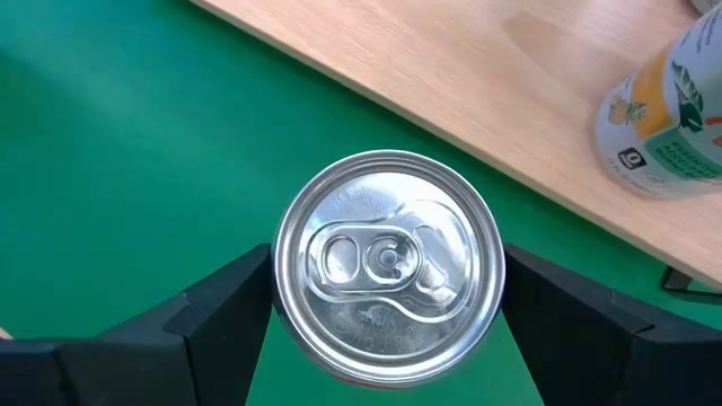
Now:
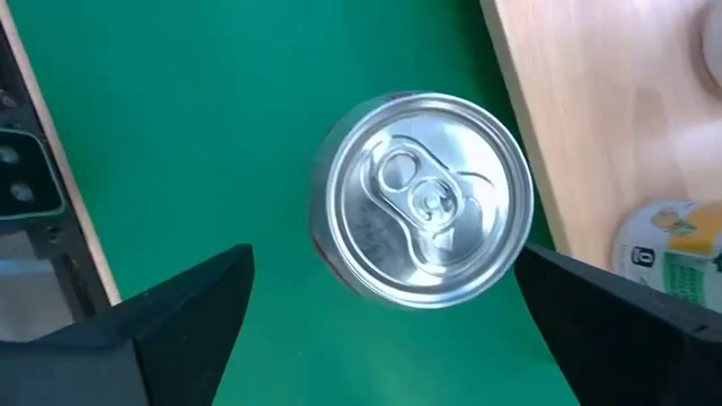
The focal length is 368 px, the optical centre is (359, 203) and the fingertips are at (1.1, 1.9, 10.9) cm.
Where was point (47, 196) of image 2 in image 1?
out of view
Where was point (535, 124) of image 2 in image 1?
[434, 122]
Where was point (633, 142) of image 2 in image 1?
[540, 65]
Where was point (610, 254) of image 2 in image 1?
[607, 173]
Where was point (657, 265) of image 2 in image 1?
[648, 159]
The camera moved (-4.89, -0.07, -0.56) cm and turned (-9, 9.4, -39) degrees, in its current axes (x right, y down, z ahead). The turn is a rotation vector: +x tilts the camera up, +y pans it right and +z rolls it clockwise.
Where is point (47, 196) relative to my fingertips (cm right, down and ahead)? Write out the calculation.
Match in image 1: out of view, so can't triangulate
Estimated depth ≈ 17.9 cm
Right of the camera ≈ -15.4 cm
Down from the camera ≈ -0.3 cm
From the fingertips = (right, down, depth) - fingertips = (-15.4, -0.3, 17.9) - (1.1, 1.9, 10.9) = (-16.5, -2.2, 7.0) cm
Would the fingertips close on that exact spot? no
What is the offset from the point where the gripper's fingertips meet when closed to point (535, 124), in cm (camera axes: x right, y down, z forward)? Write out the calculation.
Match in image 1: (434, 122)
Lens distortion: small
With the camera's turn undone = (434, 122) rotated by (9, -9.4, 39) degrees = (432, 114)
Shift in x = 432 - 535 = -103 px
Pixels from centre = 432 - 359 = 73 px
Depth = (focal length * move right - pixels from centre * move ahead) / shift = (368 * (-4.89) - 73 * (-0.56)) / (-103) = (-1799.52 - (-40.88)) / (-103) = -1758.64 / (-103) = 17.1 cm
Right of the camera = (x - centre x) * depth / focal length = (535 - 359) * 17.1 / 368 = 8.2 cm
Down from the camera = (y - centre y) * depth / focal length = (124 - 203) * 17.1 / 368 = -3.7 cm
From the fingertips = (right, down, depth) - fingertips = (8.2, -3.7, 17.1) - (1.1, 1.9, 10.9) = (7.1, -5.6, 6.2) cm
Would the fingertips close on that exact spot? no
